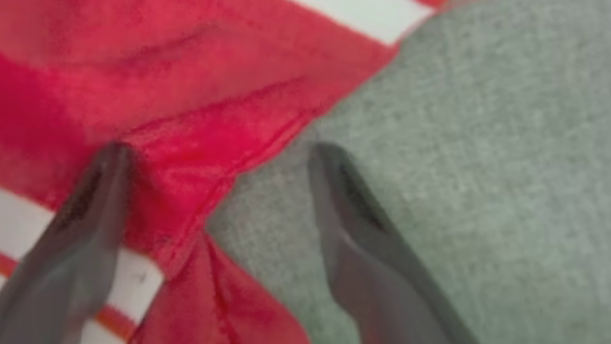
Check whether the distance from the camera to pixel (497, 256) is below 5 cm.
no
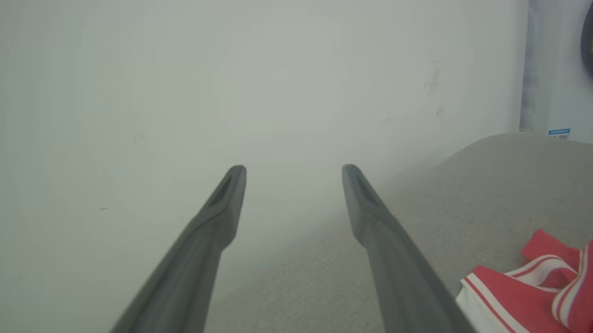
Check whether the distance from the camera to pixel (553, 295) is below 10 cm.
no
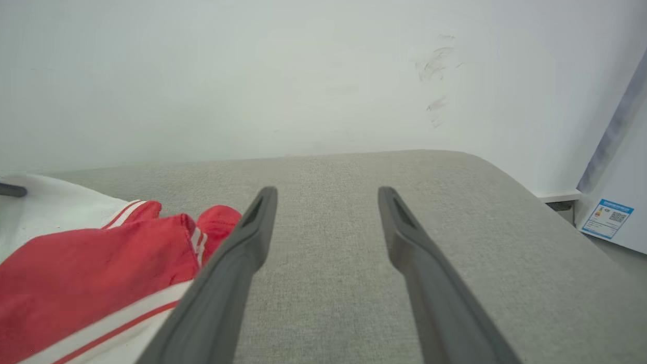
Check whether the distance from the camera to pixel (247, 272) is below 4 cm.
no
